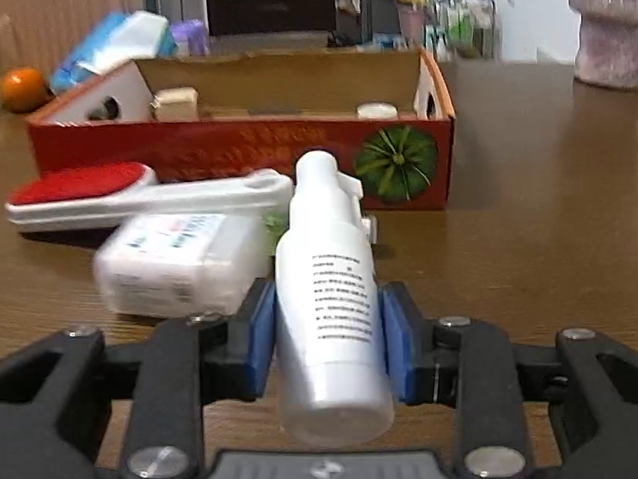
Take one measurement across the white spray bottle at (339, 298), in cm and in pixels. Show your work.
Physical size ≈ 2.4 cm
Edges: (277, 300), (378, 297)
Size in the image = √((378 − 277)² + (300 − 297)²) = 101 px
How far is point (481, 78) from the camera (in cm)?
74.9
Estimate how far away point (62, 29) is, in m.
0.720
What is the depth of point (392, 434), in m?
0.224
